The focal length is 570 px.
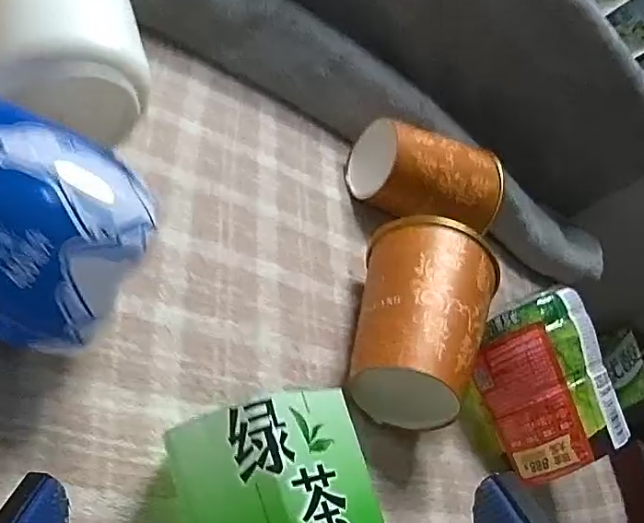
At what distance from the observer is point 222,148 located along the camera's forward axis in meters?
0.29

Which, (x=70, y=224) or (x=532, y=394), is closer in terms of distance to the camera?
(x=70, y=224)

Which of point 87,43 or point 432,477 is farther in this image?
point 432,477

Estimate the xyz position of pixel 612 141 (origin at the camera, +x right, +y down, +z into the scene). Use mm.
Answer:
(269, -116, 470)

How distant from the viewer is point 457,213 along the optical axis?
350mm

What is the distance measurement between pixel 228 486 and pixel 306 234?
0.587 ft

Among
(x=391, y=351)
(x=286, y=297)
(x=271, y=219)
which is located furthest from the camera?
(x=271, y=219)

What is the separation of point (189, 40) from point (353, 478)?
0.27 metres

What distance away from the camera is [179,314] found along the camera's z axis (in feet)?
0.72

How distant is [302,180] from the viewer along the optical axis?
1.079 ft

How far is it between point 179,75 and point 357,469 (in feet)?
0.79

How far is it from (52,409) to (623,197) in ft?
1.85

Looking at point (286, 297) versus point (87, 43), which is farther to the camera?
point (286, 297)

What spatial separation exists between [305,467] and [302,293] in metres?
0.14

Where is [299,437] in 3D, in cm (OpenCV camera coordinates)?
(-0.6, 4.7, 14.7)

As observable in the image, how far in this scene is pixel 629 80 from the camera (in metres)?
0.41

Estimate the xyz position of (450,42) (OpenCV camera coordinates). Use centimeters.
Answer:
(9.5, -16.0, 38.6)

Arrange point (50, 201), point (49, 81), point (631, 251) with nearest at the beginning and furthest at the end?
point (50, 201) < point (49, 81) < point (631, 251)

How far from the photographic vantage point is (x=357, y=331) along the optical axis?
264mm

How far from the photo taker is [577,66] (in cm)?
40.4

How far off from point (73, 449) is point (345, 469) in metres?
0.09

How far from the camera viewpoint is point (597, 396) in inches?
10.87

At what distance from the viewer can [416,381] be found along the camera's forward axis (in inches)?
9.13
